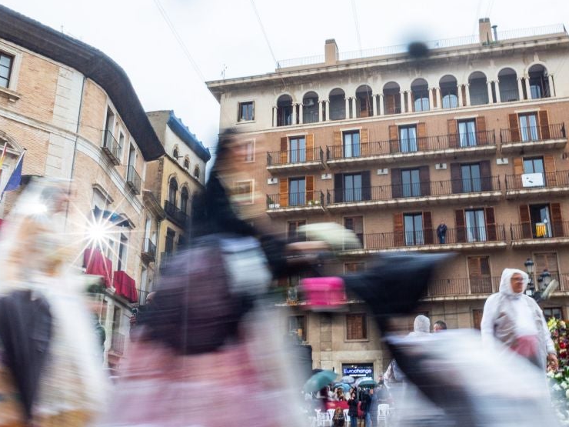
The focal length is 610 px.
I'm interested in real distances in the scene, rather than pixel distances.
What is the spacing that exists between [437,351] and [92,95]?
19.4 m

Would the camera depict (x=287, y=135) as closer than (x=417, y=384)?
No

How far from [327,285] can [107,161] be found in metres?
19.3

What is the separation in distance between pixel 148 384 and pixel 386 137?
30.1 m

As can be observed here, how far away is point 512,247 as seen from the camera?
92.8 feet

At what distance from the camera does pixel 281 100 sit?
111 ft

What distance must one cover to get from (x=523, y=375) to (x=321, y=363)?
80.9 feet

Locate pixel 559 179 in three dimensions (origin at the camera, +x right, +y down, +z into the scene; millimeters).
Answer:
(12960, -1586, 28922)

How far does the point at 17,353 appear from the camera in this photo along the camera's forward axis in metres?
3.31

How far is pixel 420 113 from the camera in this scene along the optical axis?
3196 cm

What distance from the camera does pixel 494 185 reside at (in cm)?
2995

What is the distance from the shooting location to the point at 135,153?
84.0 ft

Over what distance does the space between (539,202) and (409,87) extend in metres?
9.02

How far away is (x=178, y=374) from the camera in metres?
2.80

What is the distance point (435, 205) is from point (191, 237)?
2832cm

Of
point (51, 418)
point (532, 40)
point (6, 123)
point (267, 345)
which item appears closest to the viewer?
point (267, 345)

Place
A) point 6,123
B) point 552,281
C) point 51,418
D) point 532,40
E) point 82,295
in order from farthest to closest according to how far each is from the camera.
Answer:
point 532,40
point 552,281
point 6,123
point 82,295
point 51,418

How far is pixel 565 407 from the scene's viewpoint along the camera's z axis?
7628mm

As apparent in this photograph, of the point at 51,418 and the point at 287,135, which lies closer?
the point at 51,418

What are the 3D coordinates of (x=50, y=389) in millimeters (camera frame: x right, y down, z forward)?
(-1348, 1015, 3530)

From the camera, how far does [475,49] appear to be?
3188 centimetres

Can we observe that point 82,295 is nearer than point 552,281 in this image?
Yes

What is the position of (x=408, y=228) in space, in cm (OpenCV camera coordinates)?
(619, 74, 3057)
